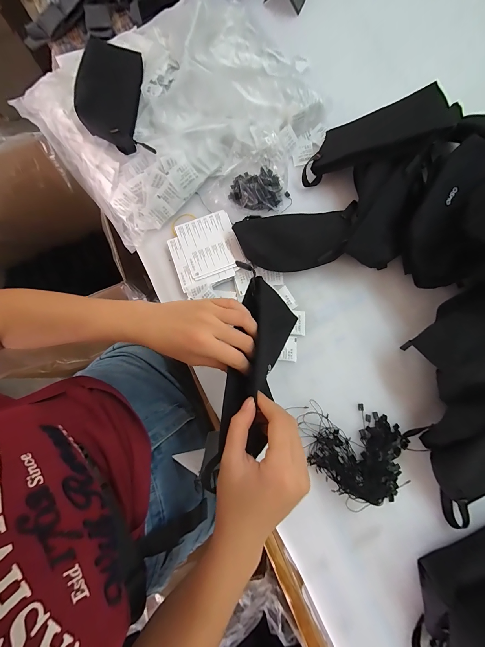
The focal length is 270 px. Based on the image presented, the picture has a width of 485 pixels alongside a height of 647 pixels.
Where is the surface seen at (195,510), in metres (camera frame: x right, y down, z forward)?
(-0.057, 0.230, 0.327)

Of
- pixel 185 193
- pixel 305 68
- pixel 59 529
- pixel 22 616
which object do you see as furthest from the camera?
pixel 305 68

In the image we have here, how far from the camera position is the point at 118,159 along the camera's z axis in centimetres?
42.7

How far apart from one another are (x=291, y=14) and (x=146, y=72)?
1.223ft

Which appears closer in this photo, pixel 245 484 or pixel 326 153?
pixel 245 484

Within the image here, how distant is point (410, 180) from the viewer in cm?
40.2

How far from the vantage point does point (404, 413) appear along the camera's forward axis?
39.6 cm

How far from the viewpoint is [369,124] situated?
433 millimetres

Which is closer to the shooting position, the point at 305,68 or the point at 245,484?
the point at 245,484

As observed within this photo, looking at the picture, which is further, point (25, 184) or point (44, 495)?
point (25, 184)

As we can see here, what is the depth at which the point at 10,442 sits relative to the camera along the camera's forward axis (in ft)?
0.67

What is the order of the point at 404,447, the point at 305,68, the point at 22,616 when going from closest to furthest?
the point at 22,616, the point at 404,447, the point at 305,68

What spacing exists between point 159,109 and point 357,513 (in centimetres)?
69.7

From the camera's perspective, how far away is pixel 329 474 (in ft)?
1.21

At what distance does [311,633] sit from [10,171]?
3.783 ft

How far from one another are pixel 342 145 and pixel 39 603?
0.62 m

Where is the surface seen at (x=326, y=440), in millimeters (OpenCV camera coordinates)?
(121, 168, 381)

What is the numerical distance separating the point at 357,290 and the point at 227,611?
417mm

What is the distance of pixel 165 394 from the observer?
1.368 feet

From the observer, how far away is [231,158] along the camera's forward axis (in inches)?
18.38

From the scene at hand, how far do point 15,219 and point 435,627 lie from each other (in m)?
1.30

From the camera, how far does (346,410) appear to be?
1.300ft

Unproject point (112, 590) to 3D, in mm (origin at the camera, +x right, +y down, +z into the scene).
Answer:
(-100, 206, 204)
